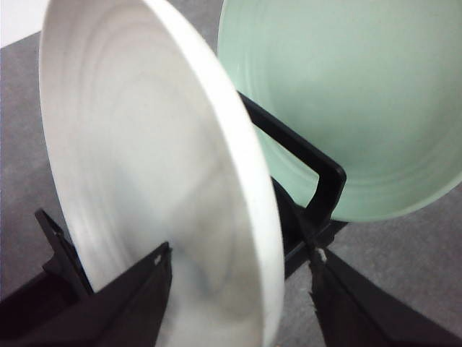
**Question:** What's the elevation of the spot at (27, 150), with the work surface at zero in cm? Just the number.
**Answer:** 0.0

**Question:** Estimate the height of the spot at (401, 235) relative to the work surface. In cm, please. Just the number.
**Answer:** 0.0

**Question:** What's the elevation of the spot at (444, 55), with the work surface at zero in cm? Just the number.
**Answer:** 12.5

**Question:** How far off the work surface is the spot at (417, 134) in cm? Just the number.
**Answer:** 8.6

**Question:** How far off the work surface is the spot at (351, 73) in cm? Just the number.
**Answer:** 9.2

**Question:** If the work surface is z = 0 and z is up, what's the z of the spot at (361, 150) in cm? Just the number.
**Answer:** 5.8

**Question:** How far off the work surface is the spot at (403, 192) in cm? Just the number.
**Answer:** 6.4

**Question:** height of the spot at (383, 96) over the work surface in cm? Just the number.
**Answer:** 9.1

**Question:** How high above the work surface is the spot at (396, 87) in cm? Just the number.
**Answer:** 9.9

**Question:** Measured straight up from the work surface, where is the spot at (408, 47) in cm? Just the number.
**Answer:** 11.9

